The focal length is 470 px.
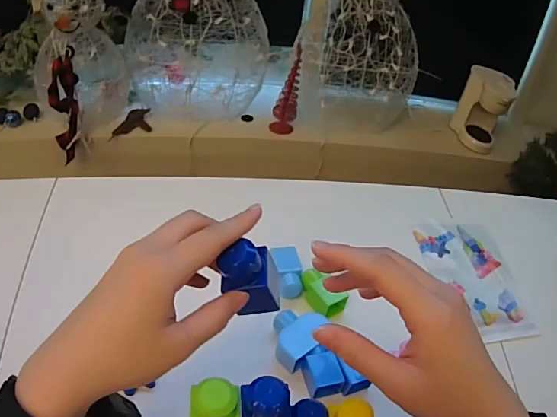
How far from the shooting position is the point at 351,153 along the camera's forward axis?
1.41m

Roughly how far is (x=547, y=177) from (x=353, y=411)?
3.482 feet

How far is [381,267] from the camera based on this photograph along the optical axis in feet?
0.84

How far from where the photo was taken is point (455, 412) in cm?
23.9

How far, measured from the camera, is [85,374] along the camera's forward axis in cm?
22.4

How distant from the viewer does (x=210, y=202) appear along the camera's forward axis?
648 mm

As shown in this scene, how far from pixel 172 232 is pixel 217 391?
9.8cm

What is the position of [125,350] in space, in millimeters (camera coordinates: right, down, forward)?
(-82, 75, 233)

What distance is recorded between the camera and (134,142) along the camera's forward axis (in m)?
1.32

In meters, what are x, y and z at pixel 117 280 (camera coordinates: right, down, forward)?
(-0.090, 0.039, 0.248)

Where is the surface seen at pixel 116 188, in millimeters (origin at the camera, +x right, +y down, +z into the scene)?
(-233, -32, 650)

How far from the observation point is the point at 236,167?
4.490 feet

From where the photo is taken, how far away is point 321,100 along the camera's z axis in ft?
4.57

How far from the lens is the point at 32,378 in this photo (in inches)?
8.71
